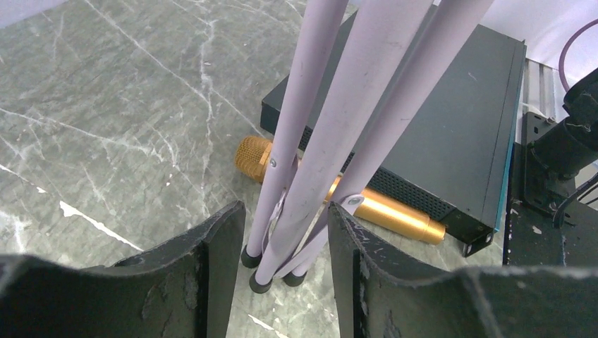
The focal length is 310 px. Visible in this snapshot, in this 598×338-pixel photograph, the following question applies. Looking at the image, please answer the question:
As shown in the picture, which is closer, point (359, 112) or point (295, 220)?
point (359, 112)

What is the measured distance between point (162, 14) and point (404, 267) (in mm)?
565

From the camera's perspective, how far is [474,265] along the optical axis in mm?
329

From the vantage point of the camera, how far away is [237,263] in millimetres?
130

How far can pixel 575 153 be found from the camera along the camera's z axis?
15.09 inches

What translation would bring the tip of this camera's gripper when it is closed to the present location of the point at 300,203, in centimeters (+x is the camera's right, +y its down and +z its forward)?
(0.7, -0.1, 0.6)

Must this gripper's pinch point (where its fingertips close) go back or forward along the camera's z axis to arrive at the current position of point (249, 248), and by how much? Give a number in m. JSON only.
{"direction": "forward", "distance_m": 0.112}

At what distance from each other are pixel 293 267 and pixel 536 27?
2.143 ft

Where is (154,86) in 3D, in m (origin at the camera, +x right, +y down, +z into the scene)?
(-0.191, -0.111, 0.400)

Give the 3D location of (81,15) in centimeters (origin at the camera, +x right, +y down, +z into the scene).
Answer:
(-33.0, -23.8, 45.9)

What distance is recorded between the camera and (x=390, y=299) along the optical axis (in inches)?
1.94

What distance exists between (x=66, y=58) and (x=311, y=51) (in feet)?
1.439

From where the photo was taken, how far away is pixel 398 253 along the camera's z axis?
8.5 cm

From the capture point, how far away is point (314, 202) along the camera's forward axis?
15.4 cm

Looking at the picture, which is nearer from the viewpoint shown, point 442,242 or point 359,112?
point 359,112

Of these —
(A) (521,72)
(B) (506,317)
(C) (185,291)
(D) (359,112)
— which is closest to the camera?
(B) (506,317)

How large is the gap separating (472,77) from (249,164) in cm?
37.1

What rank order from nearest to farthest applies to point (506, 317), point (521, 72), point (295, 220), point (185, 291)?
point (506, 317)
point (185, 291)
point (295, 220)
point (521, 72)

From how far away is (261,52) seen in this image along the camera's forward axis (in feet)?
1.573

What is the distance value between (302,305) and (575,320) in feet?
0.887

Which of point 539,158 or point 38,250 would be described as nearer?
point 38,250

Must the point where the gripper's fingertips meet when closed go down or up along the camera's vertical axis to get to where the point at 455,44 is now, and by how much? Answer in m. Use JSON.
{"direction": "up", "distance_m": 0.059}

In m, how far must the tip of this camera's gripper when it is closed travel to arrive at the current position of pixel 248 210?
0.181

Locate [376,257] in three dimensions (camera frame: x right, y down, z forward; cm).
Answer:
(2.1, 2.3, 8.0)

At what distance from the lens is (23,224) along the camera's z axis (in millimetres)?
276

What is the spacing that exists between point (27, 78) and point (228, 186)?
29.2 centimetres

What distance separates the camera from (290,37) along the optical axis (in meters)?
0.516
